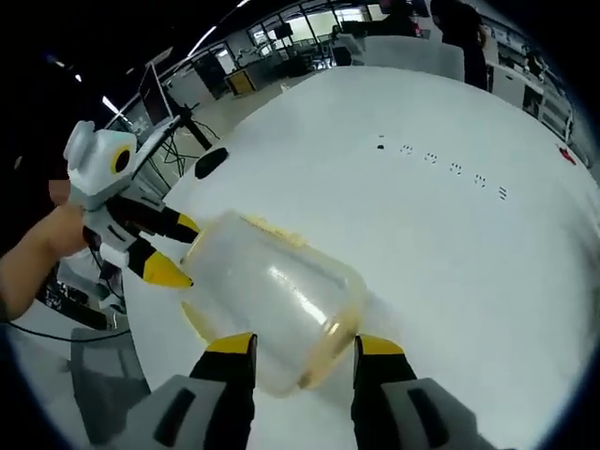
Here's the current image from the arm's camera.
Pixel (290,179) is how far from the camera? Approximately 12.1 inches.
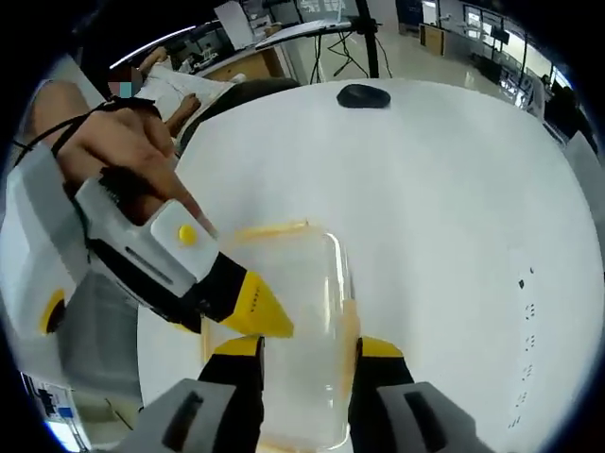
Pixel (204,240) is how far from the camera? Approximately 2.8 inches.
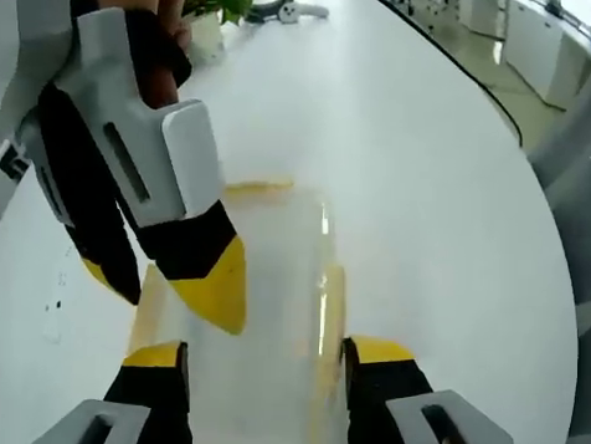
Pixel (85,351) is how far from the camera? Approximately 7.6 inches.
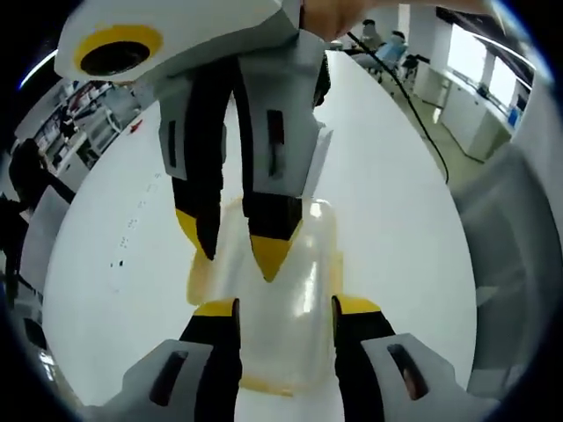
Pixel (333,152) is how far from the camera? Approximately 12.9 inches.
